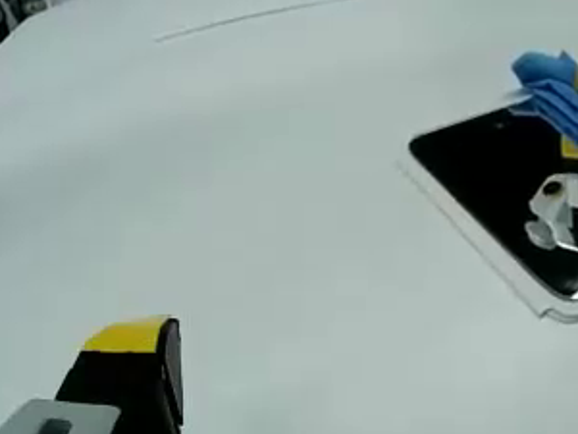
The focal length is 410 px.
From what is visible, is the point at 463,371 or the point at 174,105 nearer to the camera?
the point at 463,371

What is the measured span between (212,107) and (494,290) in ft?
0.989

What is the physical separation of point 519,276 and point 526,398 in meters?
0.069

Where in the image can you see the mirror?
(567, 188)

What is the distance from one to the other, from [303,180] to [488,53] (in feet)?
0.876

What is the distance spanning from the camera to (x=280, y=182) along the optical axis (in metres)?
0.288

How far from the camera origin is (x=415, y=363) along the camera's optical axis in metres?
0.179

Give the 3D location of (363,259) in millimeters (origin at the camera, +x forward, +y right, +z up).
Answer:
(228, 41, -24)

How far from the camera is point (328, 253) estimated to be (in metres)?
0.236

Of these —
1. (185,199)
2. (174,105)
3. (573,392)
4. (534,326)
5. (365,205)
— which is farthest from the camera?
(174,105)

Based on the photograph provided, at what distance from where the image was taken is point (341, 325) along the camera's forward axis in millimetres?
203

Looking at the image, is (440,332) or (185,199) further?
(185,199)

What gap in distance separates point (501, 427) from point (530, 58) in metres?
0.293

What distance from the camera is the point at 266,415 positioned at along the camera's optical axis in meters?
0.178

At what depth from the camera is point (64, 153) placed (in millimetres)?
388

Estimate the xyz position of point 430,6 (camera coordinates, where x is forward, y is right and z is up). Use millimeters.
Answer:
(503, 189, 301)

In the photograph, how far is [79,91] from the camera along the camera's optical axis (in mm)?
503

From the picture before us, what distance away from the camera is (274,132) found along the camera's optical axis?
1.095 feet
